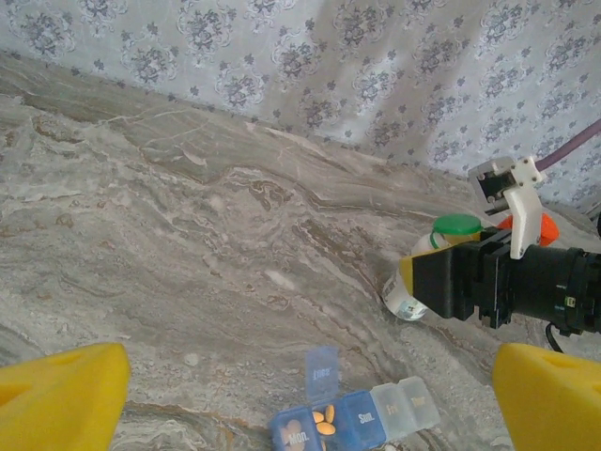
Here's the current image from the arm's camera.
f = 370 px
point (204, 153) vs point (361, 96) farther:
point (361, 96)
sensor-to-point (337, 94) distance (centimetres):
51.8
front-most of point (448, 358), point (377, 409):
point (377, 409)
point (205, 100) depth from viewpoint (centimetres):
50.5
